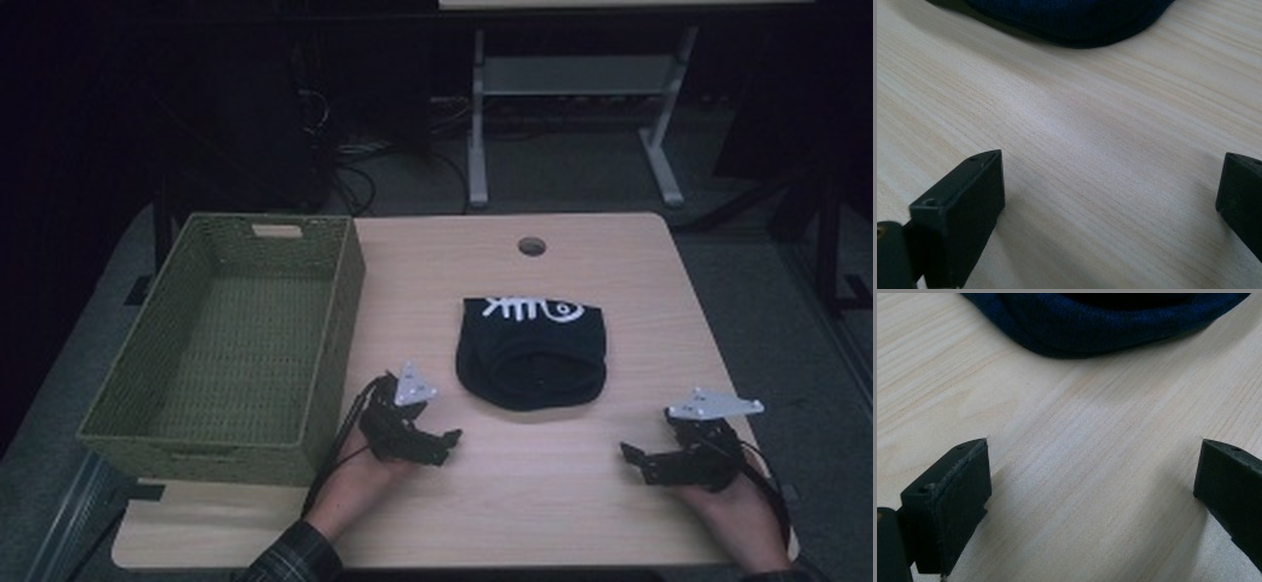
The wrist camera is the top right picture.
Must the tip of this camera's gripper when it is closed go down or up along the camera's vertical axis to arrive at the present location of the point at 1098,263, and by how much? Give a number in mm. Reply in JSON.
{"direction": "down", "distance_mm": 38}

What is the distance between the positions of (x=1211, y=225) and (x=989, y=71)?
5.12 inches

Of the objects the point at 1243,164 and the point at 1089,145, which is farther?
the point at 1089,145

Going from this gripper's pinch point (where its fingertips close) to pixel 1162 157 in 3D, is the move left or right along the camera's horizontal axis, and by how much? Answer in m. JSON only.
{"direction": "right", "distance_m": 0.026}

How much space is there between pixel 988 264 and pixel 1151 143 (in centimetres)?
8.4

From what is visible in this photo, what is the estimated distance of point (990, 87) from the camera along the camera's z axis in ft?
0.455

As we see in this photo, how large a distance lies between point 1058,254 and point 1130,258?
28 mm

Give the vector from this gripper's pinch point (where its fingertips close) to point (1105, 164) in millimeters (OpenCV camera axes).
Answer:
(0, 2, 4)

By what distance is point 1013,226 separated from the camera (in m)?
0.106

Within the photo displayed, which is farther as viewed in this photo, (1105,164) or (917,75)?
(917,75)

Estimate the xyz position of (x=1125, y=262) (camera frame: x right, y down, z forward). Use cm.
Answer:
(2.1, 4.4, 9.8)

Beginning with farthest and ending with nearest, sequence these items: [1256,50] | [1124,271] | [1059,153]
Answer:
[1256,50] > [1059,153] > [1124,271]

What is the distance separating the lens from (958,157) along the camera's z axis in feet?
0.399

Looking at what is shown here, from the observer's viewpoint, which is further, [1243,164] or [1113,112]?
[1113,112]

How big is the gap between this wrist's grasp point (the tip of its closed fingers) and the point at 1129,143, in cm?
1.6

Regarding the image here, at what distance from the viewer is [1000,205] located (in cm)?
9.4

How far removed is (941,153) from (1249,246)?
0.124 metres

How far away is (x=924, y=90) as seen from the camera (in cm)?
14.0

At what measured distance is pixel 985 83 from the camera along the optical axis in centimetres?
14.0

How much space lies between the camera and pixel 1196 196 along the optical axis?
106 mm

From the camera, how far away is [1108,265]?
0.098 meters

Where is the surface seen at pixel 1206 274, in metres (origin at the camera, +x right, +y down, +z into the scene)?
(0.051, 0.048, 0.094)

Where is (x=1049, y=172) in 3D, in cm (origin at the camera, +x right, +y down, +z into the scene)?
(-0.9, 1.2, 11.6)

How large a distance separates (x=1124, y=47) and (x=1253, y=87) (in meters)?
0.071

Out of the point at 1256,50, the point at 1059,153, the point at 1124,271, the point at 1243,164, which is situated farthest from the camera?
the point at 1256,50

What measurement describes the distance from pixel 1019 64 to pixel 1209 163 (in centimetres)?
10.8

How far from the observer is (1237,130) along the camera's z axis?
11.9cm
